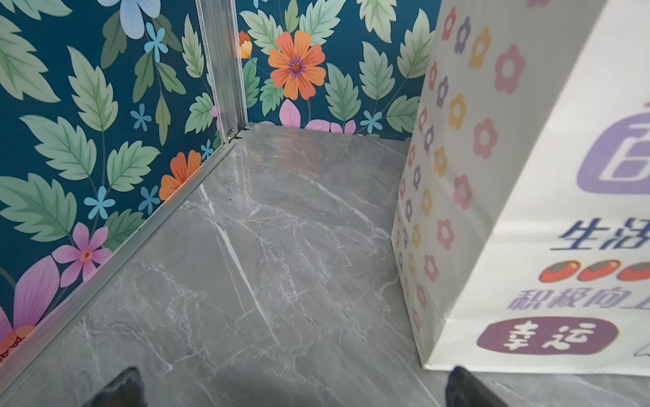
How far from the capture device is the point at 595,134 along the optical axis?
0.099 metres

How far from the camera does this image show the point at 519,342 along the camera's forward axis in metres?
0.174

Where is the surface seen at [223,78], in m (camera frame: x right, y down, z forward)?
(-0.155, -0.175, 0.449)

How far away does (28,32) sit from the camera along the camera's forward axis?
21.7cm

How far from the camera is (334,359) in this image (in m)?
0.194

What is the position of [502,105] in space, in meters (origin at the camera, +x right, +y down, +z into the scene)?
(0.063, -0.033, 0.116)

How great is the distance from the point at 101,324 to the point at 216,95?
0.352m

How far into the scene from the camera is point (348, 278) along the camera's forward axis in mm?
244

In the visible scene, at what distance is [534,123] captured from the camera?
0.101 m

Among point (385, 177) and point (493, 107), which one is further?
point (385, 177)

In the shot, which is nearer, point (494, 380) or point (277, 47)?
point (494, 380)

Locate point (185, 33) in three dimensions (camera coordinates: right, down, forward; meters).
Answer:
(-0.182, -0.206, 0.384)

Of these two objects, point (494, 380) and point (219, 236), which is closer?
point (494, 380)

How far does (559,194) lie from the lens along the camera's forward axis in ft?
0.368

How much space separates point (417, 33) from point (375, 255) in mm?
276

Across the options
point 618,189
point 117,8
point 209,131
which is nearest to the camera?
point 618,189

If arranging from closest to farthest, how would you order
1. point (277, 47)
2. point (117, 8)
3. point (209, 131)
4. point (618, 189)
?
1. point (618, 189)
2. point (117, 8)
3. point (277, 47)
4. point (209, 131)

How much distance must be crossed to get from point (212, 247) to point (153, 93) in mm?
207

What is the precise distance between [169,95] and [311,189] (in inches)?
8.60

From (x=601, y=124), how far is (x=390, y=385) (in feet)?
0.516

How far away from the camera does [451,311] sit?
0.509 ft

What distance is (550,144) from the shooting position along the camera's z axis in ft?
0.331

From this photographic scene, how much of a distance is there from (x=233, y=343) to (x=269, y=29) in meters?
0.387
